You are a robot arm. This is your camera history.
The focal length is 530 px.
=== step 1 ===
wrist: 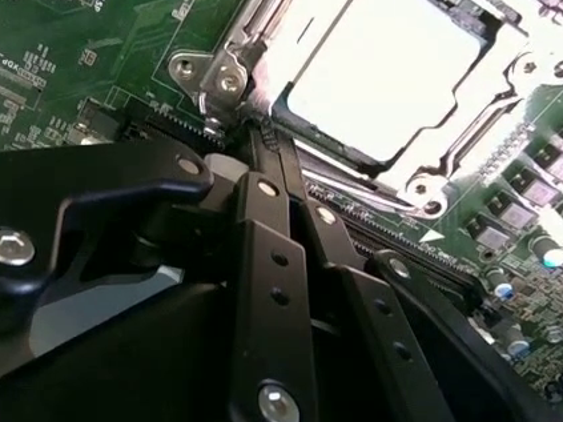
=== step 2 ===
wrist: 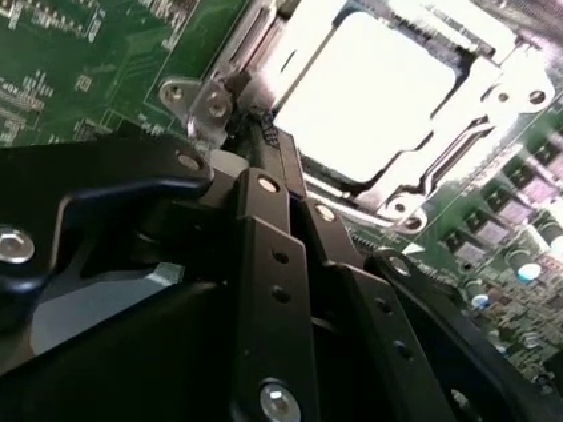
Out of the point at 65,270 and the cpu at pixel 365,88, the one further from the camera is the cpu at pixel 365,88.
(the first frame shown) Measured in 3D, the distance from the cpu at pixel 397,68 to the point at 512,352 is 5.1 inches.
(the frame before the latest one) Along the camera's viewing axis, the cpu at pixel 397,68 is 5.8 inches out.
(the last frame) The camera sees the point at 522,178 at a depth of 7.1 inches.
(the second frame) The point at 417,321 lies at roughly 4.4 inches from the camera.
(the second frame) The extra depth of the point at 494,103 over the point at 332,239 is 1.6 inches.
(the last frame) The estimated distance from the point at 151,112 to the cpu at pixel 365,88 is 2.6 inches.
